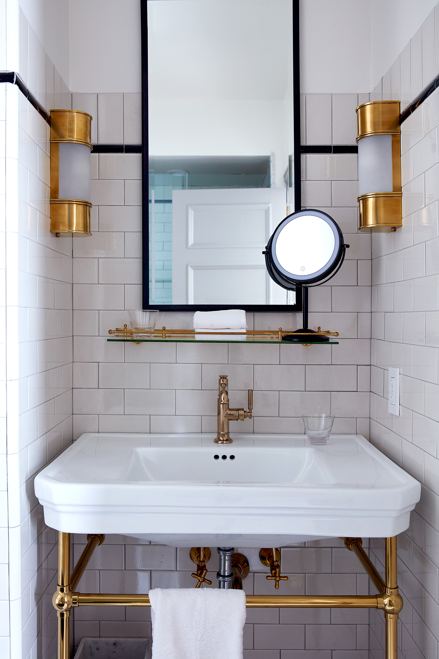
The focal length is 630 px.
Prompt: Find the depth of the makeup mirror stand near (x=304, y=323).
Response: 183.2cm

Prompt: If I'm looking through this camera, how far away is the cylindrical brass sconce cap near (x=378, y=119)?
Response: 166.4cm

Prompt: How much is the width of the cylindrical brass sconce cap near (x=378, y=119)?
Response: 11.5cm

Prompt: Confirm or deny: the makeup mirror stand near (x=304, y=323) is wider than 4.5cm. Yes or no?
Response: yes

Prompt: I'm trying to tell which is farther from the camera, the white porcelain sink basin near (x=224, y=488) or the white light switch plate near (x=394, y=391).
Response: the white light switch plate

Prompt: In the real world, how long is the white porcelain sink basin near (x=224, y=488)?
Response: 89.0cm

